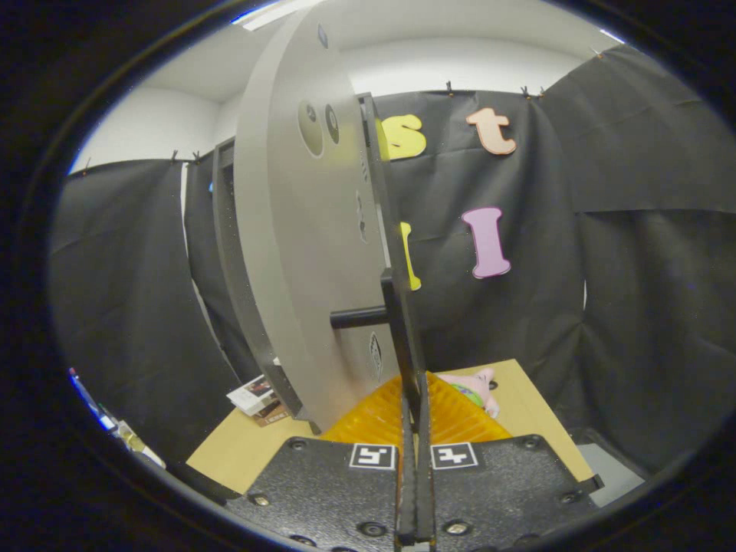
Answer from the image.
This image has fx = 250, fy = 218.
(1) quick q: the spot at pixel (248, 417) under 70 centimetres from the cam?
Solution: yes
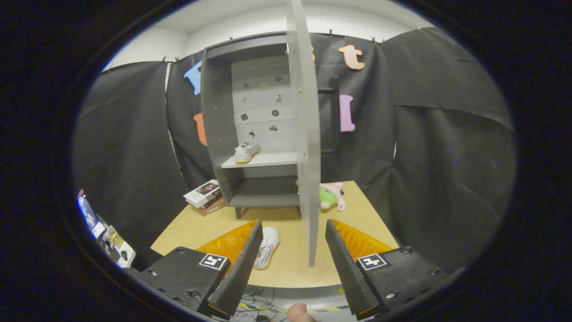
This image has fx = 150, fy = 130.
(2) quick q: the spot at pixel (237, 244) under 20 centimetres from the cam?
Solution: yes
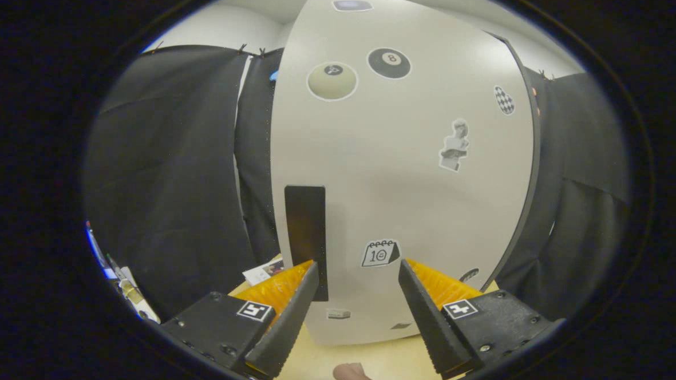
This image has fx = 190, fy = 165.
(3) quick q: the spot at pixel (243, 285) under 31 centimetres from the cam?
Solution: no
